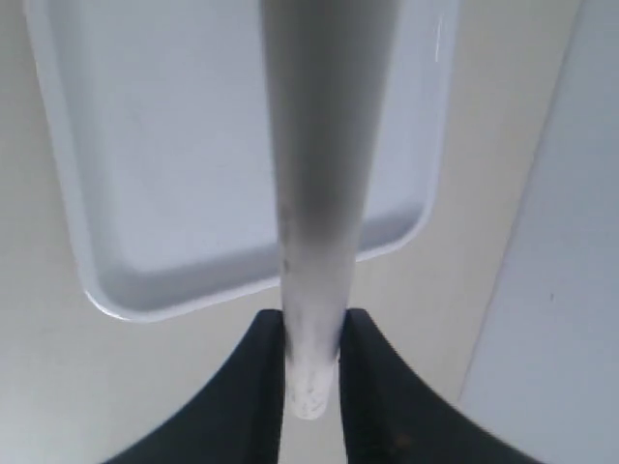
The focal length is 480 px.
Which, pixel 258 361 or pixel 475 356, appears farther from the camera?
pixel 475 356

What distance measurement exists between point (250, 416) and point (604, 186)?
27.3 centimetres

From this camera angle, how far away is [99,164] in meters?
0.19

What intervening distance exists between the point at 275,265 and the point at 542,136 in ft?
0.64

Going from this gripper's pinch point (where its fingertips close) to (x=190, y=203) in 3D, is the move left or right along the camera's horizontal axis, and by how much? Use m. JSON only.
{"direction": "left", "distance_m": 0.055}

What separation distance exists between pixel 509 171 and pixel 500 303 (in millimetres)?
94

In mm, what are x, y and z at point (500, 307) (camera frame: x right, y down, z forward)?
(137, 67, 343)

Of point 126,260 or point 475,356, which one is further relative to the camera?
point 475,356

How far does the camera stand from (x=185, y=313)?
0.23 metres

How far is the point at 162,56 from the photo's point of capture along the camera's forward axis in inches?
7.43

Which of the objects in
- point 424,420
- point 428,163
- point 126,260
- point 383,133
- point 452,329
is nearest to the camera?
point 424,420

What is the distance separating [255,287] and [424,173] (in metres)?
0.12

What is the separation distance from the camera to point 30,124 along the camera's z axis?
0.17m

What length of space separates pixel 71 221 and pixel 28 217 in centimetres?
1.5

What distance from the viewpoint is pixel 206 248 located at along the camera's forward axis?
0.743ft

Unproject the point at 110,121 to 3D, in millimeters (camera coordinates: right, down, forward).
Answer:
(-77, -36, 187)

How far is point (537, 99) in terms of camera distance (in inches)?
12.39

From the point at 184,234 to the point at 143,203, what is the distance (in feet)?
0.08

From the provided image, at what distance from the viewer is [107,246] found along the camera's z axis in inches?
7.99

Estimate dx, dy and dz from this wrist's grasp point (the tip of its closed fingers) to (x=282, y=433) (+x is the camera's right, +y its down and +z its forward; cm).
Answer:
(-1.8, 10.6, 18.5)

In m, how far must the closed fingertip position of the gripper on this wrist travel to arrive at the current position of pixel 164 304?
0.12

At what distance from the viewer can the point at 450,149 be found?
291mm

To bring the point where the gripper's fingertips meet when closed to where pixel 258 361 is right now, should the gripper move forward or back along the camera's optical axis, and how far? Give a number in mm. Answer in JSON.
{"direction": "back", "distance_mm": 30}

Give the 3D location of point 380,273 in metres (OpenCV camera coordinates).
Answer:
(0.045, 0.037, 0.298)

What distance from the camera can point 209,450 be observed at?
2.46 inches

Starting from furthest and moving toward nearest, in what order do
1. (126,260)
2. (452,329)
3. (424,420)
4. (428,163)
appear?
(452,329), (428,163), (126,260), (424,420)

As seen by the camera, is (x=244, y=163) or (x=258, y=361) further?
(x=244, y=163)
